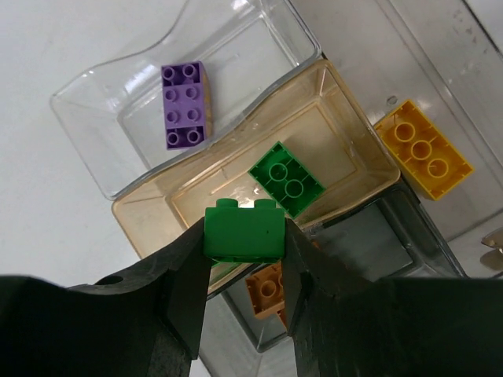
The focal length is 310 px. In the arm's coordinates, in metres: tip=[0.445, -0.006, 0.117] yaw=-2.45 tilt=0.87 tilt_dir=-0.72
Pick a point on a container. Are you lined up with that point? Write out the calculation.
Container: at (108, 109)
Going straight down, the gripper lands at: (246, 225)
Error right in the picture ≈ -0.142 m
Error up in the picture ≈ 0.084 m
Picture right, in the arm's axes = (cos(yaw), sin(yaw)) = (cos(-2.45), sin(-2.45)) = (-0.770, -0.638)
Picture up, in the arm's axes = (-sin(yaw), cos(yaw)) = (0.638, -0.770)
Move = error right × picture right + error up × picture up = -0.142 × (-0.770, -0.638) + 0.084 × (0.638, -0.770) = (0.163, 0.026) m
Target = tip + move = (0.445, -0.006) + (0.163, 0.026) = (0.608, 0.020) m
Distance to move = √(0.163² + 0.026²) = 0.165 m
Lined up (within 0.02 m)? 0.165 ≥ 0.02, so no
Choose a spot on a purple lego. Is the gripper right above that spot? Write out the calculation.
Purple lego: at (187, 119)
Going straight down, the gripper lands at: (246, 225)
Error right in the picture ≈ -0.062 m
Error up in the picture ≈ 0.068 m
Picture right, in the arm's axes = (cos(yaw), sin(yaw)) = (cos(-2.45), sin(-2.45)) = (-0.770, -0.638)
Picture up, in the arm's axes = (-sin(yaw), cos(yaw)) = (0.638, -0.770)
Move = error right × picture right + error up × picture up = -0.062 × (-0.770, -0.638) + 0.068 × (0.638, -0.770) = (0.091, -0.013) m
Target = tip + move = (0.445, -0.006) + (0.091, -0.013) = (0.536, -0.019) m
Distance to move = √(0.091² + (-0.013)²) = 0.092 m
Lined up (within 0.02 m)? 0.092 ≥ 0.02, so no
